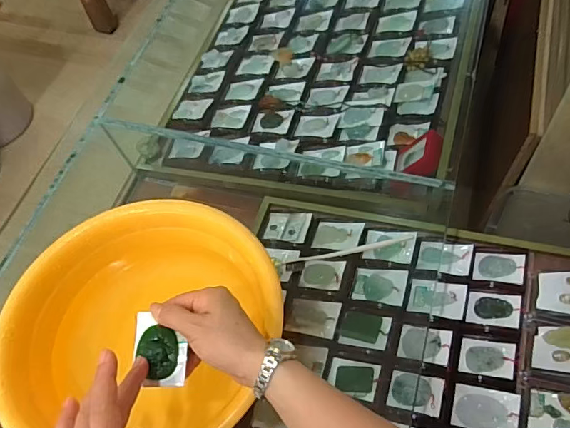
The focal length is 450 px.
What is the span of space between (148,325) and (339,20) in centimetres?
74.8

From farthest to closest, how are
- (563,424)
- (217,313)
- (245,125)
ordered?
(245,125)
(563,424)
(217,313)

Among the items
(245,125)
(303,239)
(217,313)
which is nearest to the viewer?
(217,313)

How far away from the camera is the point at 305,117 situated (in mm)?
822

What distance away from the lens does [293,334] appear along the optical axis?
635 millimetres

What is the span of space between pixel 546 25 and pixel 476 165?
1.850 ft

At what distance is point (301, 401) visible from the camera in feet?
1.164

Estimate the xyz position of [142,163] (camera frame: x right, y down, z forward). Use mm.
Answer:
(-254, -87, 877)

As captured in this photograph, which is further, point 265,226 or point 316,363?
point 265,226

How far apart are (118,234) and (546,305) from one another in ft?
1.844

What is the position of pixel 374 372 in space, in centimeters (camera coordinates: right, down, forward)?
(12.0, 21.0, 57.3)

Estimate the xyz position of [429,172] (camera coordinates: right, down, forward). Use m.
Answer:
(0.213, -0.059, 0.647)

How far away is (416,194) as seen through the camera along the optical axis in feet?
2.317

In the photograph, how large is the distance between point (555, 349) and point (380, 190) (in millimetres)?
351

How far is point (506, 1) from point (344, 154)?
4.171ft

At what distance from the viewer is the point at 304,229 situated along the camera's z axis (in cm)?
71.4

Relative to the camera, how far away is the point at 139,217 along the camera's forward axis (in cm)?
55.5

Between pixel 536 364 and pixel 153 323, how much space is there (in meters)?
0.480

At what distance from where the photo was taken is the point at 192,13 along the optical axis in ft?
3.543

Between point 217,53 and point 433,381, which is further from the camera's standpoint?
point 217,53

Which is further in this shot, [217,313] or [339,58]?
[339,58]

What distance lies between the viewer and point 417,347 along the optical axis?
1.927ft

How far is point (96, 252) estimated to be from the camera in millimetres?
558
